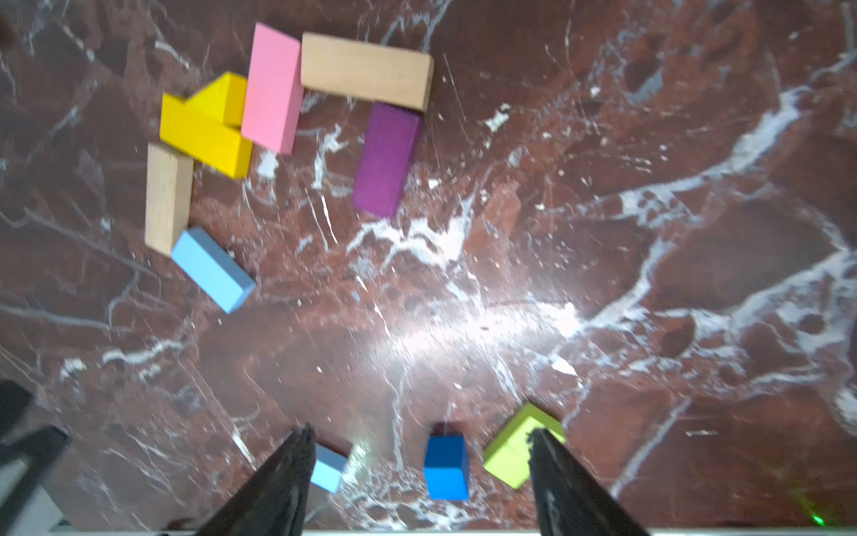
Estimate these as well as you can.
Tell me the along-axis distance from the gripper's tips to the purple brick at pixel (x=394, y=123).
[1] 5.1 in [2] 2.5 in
[1]

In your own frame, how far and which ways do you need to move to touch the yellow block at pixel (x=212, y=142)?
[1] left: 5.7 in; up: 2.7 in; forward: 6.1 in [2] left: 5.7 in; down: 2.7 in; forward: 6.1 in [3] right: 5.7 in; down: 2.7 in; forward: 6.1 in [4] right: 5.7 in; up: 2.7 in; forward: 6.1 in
[1]

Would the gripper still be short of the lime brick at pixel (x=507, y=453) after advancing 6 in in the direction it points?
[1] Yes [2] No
[2]

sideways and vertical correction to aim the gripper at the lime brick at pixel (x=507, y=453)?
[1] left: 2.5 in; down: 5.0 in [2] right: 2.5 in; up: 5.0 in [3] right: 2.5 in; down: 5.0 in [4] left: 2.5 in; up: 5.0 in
[3]

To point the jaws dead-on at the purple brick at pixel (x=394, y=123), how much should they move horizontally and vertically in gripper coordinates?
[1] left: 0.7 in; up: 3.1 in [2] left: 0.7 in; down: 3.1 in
[1]

